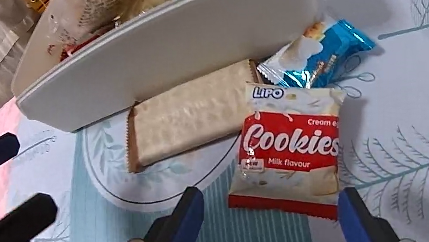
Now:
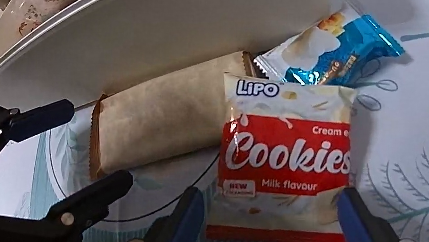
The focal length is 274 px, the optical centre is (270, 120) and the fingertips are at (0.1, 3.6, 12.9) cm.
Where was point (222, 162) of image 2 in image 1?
[241, 146]
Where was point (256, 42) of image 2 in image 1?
[258, 50]
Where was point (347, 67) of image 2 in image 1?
[330, 64]
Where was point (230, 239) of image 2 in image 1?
[247, 206]
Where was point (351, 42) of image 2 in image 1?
[331, 44]
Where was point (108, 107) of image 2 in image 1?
[142, 111]
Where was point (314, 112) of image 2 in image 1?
[309, 108]
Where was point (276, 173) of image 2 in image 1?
[279, 154]
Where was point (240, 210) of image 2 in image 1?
[252, 183]
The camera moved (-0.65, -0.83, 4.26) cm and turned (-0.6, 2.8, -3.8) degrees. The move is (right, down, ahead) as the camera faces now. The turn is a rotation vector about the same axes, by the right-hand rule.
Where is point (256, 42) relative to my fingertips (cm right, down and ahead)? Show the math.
Match in image 1: (258, 50)
Lens distortion: small
Corrected for the turn = (258, 50) rotated by (0.6, -2.8, 3.8) degrees = (249, 46)
Shift in x = 249 − 256 = -7 px, too small to triangulate
Depth by eye ≈ 15.9 cm
Right of the camera ≈ -0.8 cm
Down from the camera ≈ -4.7 cm
Offset = (right, down, depth) − fingertips = (-0.8, -4.7, 15.9) − (0.1, 3.6, 12.9) = (-0.9, -8.3, 3.0) cm
Between the fingers? no
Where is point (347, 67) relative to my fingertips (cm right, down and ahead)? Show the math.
Match in image 1: (330, 64)
Lens distortion: small
Corrected for the turn = (330, 64) rotated by (0.6, -2.8, 3.8) degrees = (320, 65)
Shift in x = 320 − 347 = -27 px
Pixels from centre = 320 − 270 = 50 px
Depth = (focal length × move right − pixels from centre × move ahead) ÷ shift = (274 × (-0.65) − 50 × 4.26) ÷ (-27) = (-178.1 − 213) ÷ (-27) = -391.1 ÷ (-27) = 14.5 cm
Right of the camera ≈ 4.2 cm
Down from the camera ≈ -2.9 cm
Offset = (right, down, depth) − fingertips = (4.2, -2.9, 14.5) − (0.1, 3.6, 12.9) = (4.1, -6.5, 1.6) cm
Between the fingers? no
